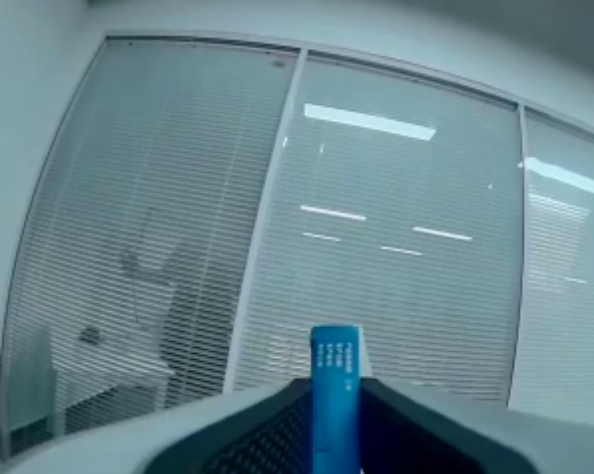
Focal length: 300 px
Query: Tell me the distance from the camera to the spot at <327, 144>. No need to be exact.
Result: About 117cm
Query: Tell me the distance from the camera to the spot at <359, 202>. No need to be exact.
Result: About 112cm
Query: Tell me the distance from the camera to the spot at <156, 313>. No need to be exact.
Result: About 108cm
Query: Tell me the distance from the camera to the spot at <541, 399>. No need to be exact.
Result: About 93cm
Query: Tell me the distance from the camera to the spot at <371, 174>. No need to be exact.
Result: About 114cm
Query: Tell me the distance from the camera to the spot at <415, 4>. No need to be exact.
Result: About 131cm
